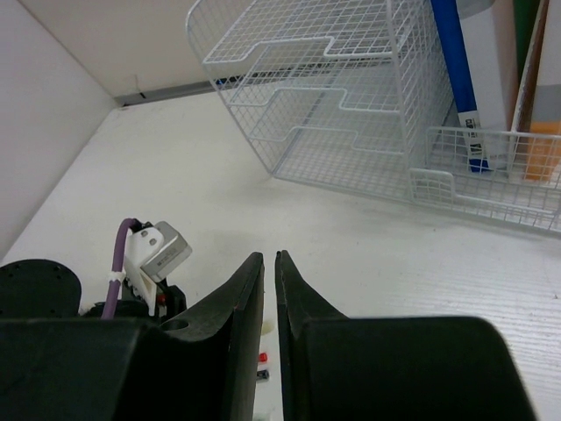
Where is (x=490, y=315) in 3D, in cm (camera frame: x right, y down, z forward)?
(19.2, 9.4, 31.7)

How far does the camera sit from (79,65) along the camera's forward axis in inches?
33.23

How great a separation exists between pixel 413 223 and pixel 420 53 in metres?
0.184

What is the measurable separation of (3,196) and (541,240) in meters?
0.922

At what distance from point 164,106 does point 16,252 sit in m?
0.438

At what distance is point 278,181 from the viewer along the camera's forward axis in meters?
0.524

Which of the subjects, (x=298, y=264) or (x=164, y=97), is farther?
(x=164, y=97)

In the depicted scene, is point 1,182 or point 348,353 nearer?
point 348,353

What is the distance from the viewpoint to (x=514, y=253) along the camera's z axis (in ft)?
1.112

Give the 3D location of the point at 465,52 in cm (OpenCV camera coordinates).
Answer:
(15.2, -13.3, 28.4)

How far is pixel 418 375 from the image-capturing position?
0.031 metres

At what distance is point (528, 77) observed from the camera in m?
0.314

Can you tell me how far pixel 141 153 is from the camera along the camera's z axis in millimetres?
726

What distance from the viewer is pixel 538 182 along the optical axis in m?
0.366

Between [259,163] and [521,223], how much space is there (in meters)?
0.365

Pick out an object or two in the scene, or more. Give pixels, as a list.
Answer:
- white wire-mesh organizer (351, 105)

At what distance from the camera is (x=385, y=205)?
1.404 ft
